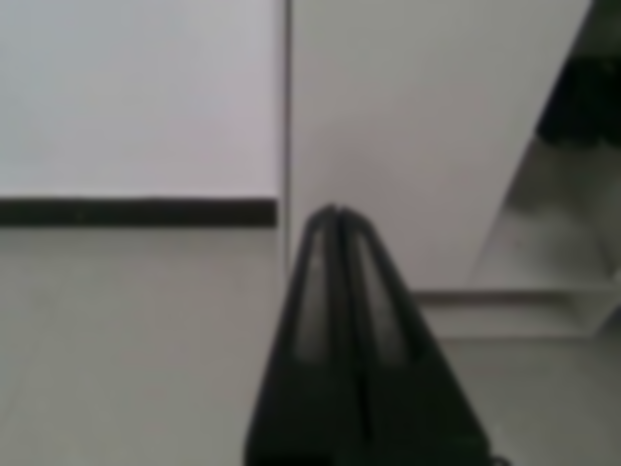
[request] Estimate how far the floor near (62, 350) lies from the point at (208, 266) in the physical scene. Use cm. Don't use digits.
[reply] thirty centimetres
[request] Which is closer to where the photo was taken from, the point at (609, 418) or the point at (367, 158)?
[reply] the point at (367, 158)
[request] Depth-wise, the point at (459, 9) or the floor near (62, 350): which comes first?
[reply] the point at (459, 9)
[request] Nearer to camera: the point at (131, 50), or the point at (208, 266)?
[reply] the point at (131, 50)
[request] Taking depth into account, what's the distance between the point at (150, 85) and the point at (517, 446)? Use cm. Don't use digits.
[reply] eighty-five centimetres
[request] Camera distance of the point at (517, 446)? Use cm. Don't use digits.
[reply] seventy-three centimetres
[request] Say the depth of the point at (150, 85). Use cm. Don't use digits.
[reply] eighty centimetres
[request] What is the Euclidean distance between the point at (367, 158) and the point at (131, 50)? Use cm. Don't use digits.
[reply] forty-seven centimetres
